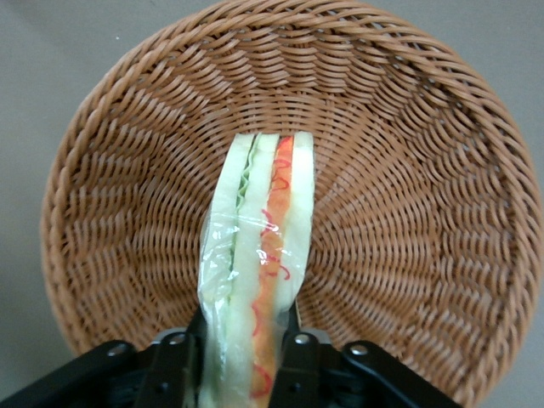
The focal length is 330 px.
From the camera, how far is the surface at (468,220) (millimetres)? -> 208 millimetres
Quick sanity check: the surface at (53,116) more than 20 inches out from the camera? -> no
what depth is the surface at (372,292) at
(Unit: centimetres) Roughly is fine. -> 23 centimetres
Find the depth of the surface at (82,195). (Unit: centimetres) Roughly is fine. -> 20 centimetres
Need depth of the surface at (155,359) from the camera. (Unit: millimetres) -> 106 millimetres
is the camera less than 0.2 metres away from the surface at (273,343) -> yes
